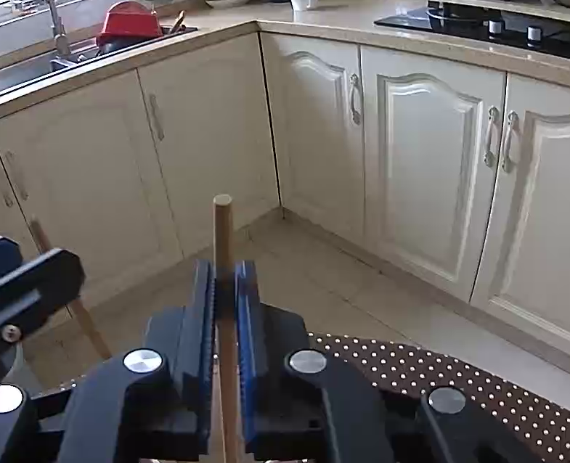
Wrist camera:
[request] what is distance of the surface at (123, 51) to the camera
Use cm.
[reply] Roughly 113.4 cm from the viewpoint.
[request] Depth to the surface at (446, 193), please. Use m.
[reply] I'd estimate 1.094 m.
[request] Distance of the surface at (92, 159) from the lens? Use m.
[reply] I'd estimate 1.111 m.
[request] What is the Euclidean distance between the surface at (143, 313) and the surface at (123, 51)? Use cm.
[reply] I'd say 81.0 cm.
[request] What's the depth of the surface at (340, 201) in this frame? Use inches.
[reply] It's 56.8 in away.
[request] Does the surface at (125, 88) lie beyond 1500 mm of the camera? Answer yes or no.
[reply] no
